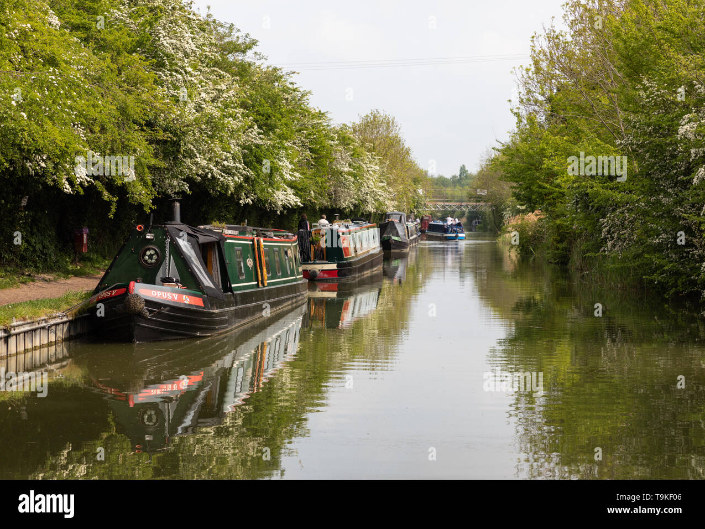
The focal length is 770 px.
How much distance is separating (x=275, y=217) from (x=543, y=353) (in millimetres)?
29438

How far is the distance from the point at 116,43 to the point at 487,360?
39.0 feet

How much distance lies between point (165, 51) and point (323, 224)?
1040 cm

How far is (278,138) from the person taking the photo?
31365 mm

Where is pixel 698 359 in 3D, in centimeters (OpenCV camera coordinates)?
(524, 143, 1171)

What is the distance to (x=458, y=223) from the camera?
255 ft

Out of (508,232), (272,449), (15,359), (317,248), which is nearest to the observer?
(272,449)

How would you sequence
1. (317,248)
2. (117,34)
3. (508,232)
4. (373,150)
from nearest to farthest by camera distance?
(117,34) < (317,248) < (508,232) < (373,150)

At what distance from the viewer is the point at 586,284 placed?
79.4 ft

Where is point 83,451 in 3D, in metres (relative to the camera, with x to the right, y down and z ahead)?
(-2.54, 1.76, 7.27)

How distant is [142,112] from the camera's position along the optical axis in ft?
58.1

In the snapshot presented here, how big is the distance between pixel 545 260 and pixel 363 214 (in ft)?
93.8

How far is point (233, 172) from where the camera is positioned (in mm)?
24863

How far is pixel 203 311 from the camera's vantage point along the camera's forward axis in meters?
13.9

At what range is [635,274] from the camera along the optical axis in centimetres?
2106

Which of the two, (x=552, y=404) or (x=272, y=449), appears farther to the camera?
(x=552, y=404)

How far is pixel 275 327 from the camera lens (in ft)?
54.2

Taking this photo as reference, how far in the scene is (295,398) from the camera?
9.60 metres

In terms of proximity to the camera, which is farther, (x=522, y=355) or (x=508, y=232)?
(x=508, y=232)

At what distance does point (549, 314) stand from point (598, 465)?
1135 centimetres

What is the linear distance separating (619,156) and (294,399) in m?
13.1

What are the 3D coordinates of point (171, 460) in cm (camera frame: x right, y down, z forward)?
(-165, 179, 706)
